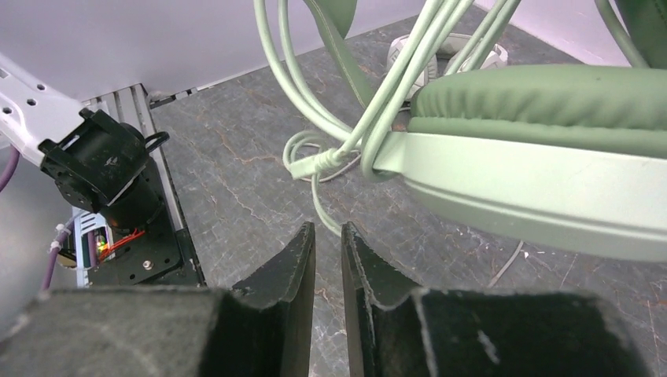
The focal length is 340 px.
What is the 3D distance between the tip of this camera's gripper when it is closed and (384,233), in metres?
0.271

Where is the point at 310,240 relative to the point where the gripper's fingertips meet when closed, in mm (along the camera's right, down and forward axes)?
(-6, 1, -29)

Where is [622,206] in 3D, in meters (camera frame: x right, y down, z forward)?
(0.067, 0.004, 0.078)

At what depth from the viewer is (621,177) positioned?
0.252 feet

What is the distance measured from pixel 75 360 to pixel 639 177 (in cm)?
10.4

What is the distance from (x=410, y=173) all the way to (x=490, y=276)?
30.7cm

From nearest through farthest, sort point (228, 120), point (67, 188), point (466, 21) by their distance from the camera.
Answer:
point (67, 188), point (228, 120), point (466, 21)

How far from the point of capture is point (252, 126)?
541 millimetres

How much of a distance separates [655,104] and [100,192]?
15.44 inches

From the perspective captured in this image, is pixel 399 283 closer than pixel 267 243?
Yes

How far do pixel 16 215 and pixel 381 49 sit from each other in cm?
63.7

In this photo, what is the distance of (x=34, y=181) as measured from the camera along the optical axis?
1.626ft

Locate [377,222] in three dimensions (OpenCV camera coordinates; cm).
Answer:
(5.6, 4.1, 42.0)

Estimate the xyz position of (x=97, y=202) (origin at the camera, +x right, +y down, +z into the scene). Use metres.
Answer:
(-0.239, 0.013, 0.344)

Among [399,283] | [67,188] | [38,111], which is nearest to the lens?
[399,283]

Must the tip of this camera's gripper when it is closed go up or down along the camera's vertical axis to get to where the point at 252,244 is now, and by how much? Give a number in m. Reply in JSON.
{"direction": "down", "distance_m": 0.050}

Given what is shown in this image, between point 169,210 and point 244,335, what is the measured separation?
454mm

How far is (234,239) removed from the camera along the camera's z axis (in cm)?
41.8

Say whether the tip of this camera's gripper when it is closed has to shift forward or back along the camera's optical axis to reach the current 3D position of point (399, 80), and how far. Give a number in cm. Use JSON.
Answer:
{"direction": "back", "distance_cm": 3.0}

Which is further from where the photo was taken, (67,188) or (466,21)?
(466,21)

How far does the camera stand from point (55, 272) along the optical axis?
0.405 meters

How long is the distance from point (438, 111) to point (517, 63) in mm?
609

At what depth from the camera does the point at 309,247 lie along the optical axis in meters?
0.113

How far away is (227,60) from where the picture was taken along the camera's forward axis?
0.680 meters

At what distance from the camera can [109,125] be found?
336 mm

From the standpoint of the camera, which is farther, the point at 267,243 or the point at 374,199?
the point at 374,199

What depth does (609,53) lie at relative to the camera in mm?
574
